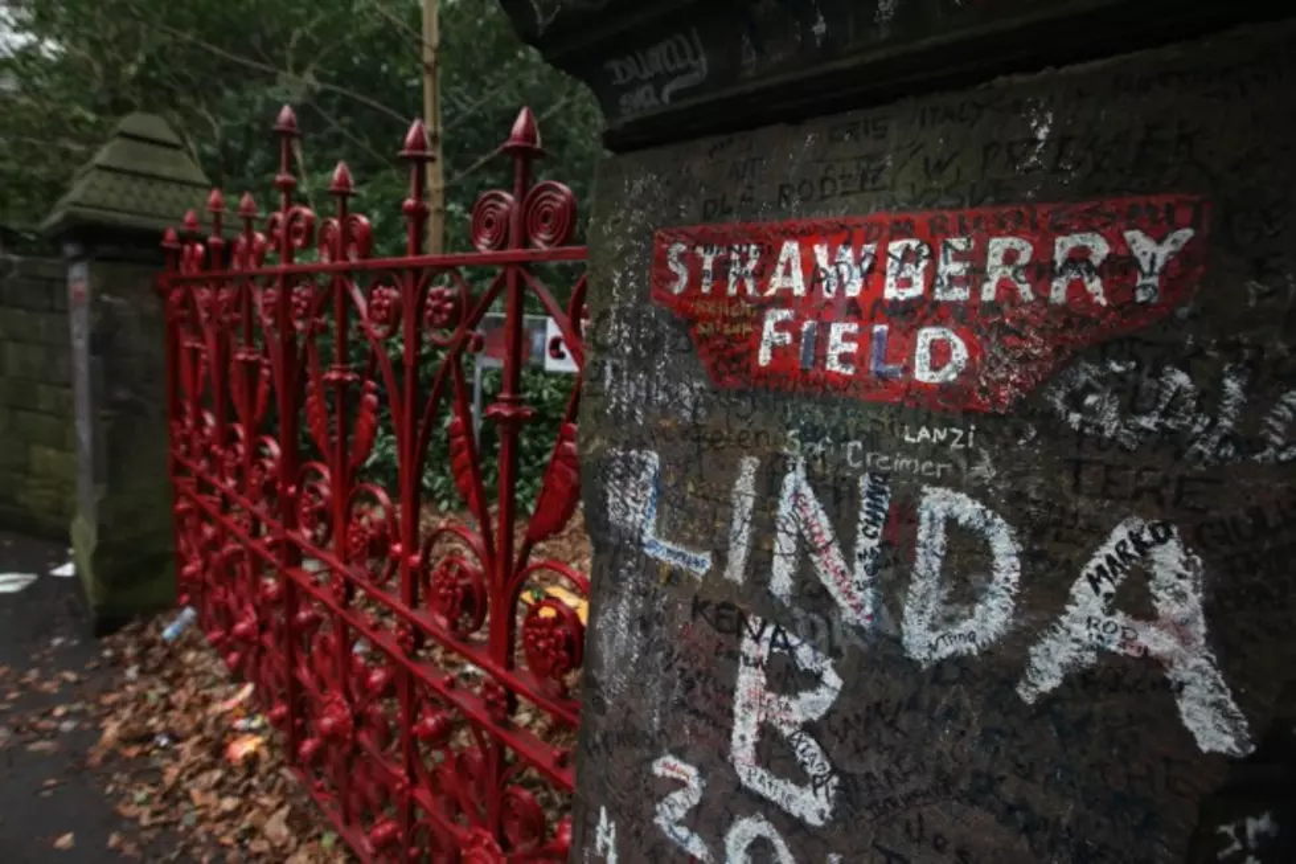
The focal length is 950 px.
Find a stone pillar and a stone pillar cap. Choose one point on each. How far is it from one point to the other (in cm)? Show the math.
Stone pillar: at (122, 364), depth ≈ 402.4 cm
Stone pillar cap: at (131, 183), depth ≈ 390.1 cm
Offset across the image ≈ 74.0 cm
Depth offset = 402.4 - 390.1 = 12.3 cm
Distance = sqrt(offset across the image^2 + depth offset^2) = sqrt(74.0^2 + 12.3^2) = 75.0 cm
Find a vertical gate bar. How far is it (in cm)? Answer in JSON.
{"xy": [413, 459], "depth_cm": 222.2}
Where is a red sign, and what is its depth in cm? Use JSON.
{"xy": [926, 295], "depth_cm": 129.8}
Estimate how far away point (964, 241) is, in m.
1.268
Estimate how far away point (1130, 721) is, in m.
1.184
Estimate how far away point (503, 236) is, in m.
1.942
